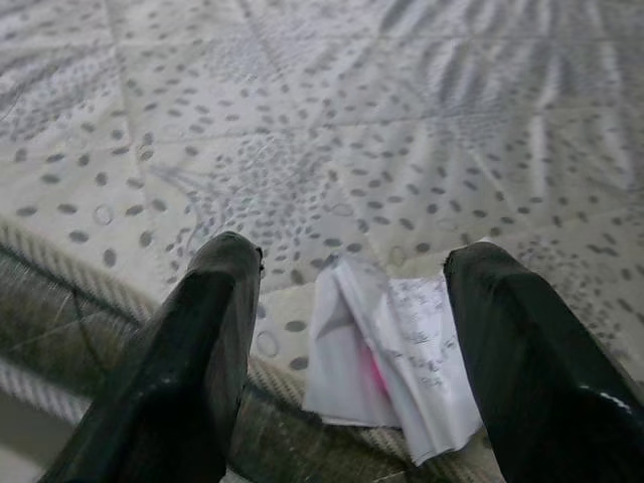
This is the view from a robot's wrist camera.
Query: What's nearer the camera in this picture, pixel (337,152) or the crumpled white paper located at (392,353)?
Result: That would be the crumpled white paper located at (392,353).
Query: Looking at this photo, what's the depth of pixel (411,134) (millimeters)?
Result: The camera is 269 millimeters from pixel (411,134).
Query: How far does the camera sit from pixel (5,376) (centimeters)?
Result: Roughly 19.7 centimeters.
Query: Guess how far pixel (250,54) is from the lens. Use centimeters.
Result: It's about 29.1 centimeters away.
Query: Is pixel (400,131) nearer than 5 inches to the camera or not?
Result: nope
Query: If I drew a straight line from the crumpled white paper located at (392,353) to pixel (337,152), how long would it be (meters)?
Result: About 0.125 meters.
